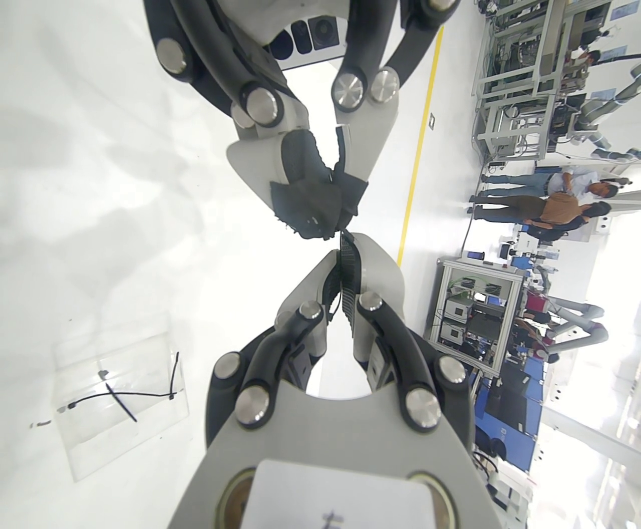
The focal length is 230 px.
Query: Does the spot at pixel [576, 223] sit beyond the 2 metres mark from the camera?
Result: Yes
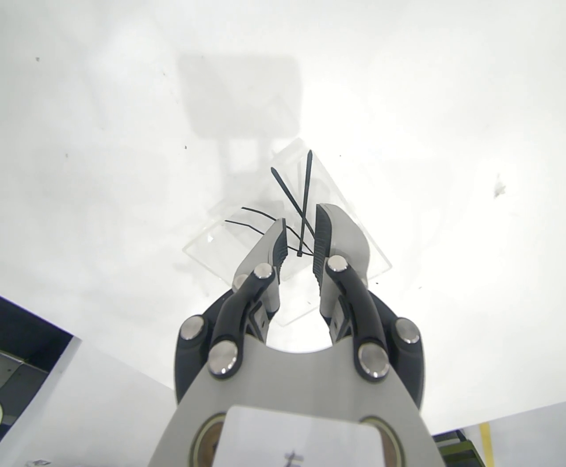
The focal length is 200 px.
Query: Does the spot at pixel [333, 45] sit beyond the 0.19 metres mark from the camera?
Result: No
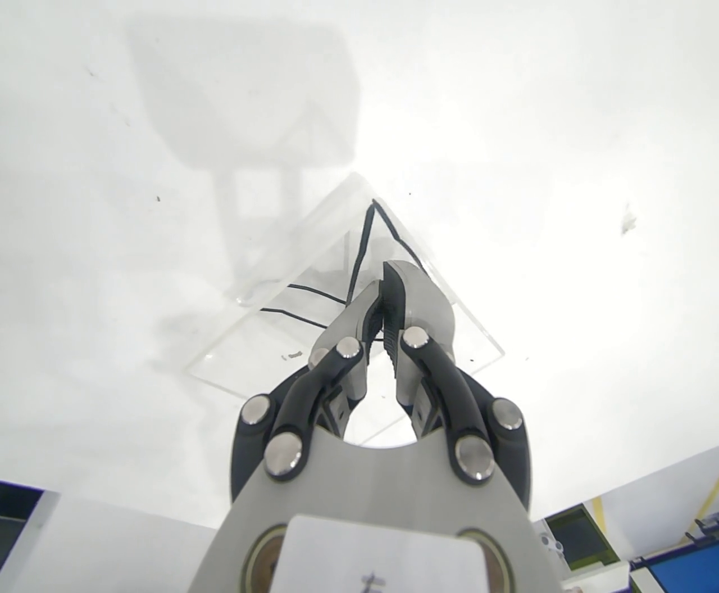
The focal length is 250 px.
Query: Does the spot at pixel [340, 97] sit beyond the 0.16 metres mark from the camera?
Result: No
